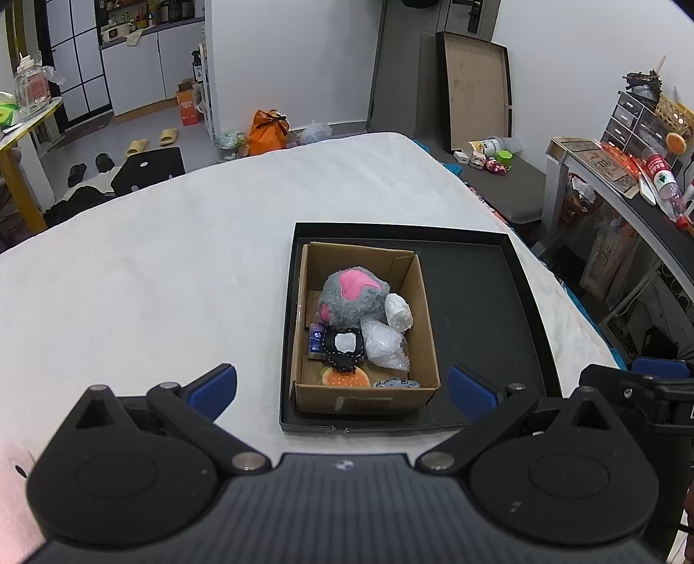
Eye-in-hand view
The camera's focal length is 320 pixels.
(1) Compared to the spot at (314, 528), how much farther from the lens is the black beaded pouch near (343, 345), in millimetres?
Solution: 324
(2) Between the white cloth near (152, 282) and the cardboard box near (367, 392), what's the distance, in millimetres?
Solution: 396
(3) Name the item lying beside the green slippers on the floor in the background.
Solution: The slippers are yellowish tan, not green; dark shoes are nearby.
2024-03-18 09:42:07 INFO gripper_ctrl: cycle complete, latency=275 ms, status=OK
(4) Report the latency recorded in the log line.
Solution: 275 ms
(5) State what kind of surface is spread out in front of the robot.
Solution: It is a broad, flat surface covered with a white sheet, in an indoor room.
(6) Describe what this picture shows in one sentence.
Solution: A robot with black arms and blue pads faces a white-covered surface, where an open box of soft toys and small wrapped items sits in a shallow black tray, with a cluttered room behind.
